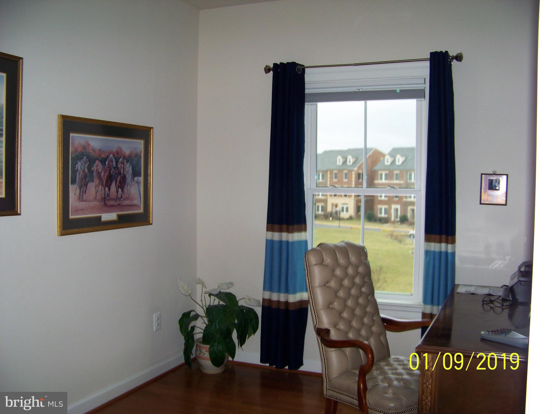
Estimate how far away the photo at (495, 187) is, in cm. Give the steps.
Edge pixels: (494, 172), (494, 205)
Actual size ≈ 20.8 cm
Apparent size = 205 − 172 = 33 px
Focal length ≈ 570 px
Depth = focal length × actual size / apparent size = 570 × 20.8 / 33 = 359.3 cm
